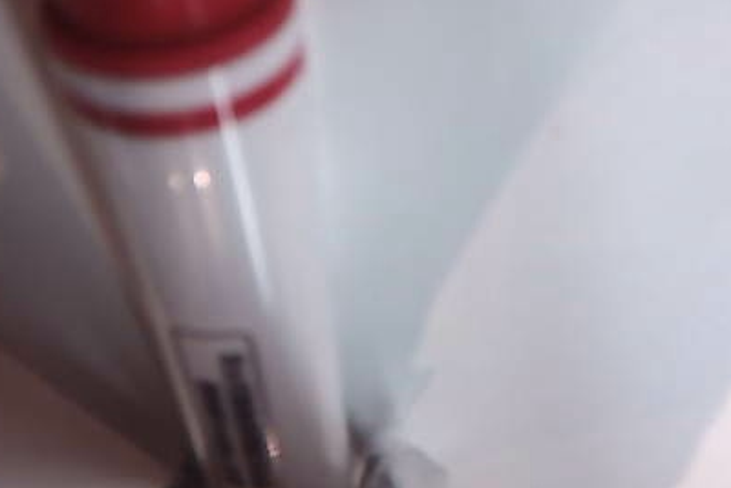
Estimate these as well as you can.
Query: Is the red pen at (201, 249) less than 2.8 inches away from the gripper tips or not?
Result: yes
